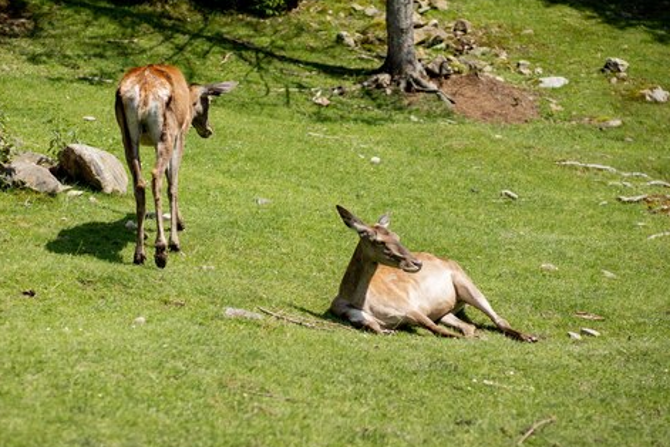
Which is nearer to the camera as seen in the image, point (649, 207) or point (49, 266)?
point (49, 266)

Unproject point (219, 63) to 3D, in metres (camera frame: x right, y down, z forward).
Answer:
(-2.79, -3.87, 21.23)

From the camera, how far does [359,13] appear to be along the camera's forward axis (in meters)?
25.3

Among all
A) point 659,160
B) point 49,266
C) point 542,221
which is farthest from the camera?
point 659,160

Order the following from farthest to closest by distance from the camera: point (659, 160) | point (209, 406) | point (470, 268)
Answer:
point (659, 160)
point (470, 268)
point (209, 406)

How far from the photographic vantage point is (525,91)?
21.7 metres

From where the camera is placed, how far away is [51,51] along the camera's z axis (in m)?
20.2

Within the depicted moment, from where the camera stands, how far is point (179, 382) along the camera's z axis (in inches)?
273

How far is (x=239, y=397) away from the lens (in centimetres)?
685

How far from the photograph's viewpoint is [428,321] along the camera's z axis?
9.77 metres

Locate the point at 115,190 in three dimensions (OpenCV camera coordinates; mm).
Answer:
(-3208, -490, 12845)

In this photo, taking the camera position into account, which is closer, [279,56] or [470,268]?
[470,268]

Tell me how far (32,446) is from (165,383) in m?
1.38

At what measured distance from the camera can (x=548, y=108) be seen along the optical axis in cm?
2095

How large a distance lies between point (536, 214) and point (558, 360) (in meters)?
6.54

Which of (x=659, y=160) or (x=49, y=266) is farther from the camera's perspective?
(x=659, y=160)

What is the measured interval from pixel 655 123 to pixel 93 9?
1435 centimetres

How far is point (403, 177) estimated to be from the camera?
16035mm

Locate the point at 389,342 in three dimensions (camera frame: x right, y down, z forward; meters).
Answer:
(0.55, 1.21, 8.98)

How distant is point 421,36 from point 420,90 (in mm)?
3716

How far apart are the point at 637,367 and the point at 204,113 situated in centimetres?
696

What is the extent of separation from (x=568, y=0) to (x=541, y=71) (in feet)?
19.3

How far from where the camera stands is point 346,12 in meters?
25.3
